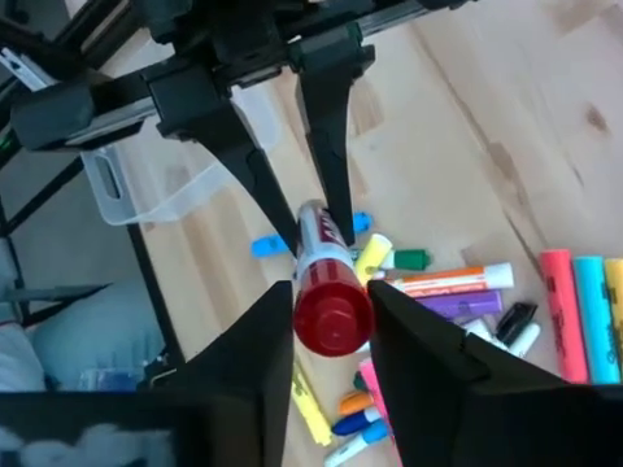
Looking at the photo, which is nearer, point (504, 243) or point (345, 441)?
point (504, 243)

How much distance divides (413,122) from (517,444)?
34.4 centimetres

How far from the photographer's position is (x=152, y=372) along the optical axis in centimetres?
43.6

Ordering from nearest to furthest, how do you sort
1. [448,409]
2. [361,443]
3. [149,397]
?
[149,397] < [448,409] < [361,443]

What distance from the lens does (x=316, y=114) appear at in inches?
6.35

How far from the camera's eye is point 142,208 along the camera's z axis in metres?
0.51

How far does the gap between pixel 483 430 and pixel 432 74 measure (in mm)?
352

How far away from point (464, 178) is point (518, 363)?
0.30m

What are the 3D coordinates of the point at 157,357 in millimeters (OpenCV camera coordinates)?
(-169, 136, 460)

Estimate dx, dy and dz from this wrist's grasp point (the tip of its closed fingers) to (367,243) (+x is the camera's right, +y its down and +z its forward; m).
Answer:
(0.038, -0.010, 0.236)

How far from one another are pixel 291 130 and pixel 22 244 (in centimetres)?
211.0

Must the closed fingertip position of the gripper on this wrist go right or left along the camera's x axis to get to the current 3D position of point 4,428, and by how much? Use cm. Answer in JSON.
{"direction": "left", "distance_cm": 3.3}

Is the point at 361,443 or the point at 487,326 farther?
the point at 361,443

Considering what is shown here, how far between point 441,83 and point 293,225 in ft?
0.80

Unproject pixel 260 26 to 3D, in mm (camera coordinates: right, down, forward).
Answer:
(-18, -74, 150)

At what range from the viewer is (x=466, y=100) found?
34.6 centimetres

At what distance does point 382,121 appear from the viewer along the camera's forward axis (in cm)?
37.7

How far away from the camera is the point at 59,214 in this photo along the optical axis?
1.88 metres

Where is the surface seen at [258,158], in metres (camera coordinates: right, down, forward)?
(-0.021, -0.030, 0.167)

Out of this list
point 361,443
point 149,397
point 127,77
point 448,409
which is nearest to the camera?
point 149,397

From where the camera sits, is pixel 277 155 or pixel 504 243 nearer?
pixel 504 243

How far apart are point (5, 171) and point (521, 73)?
2493mm

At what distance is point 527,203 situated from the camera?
1.064 ft

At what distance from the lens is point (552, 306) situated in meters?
0.30

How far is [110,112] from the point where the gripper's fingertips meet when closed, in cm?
12.0

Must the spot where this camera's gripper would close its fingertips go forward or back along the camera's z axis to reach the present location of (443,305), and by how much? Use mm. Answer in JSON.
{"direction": "forward", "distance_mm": 226}

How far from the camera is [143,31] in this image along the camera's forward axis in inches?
20.22
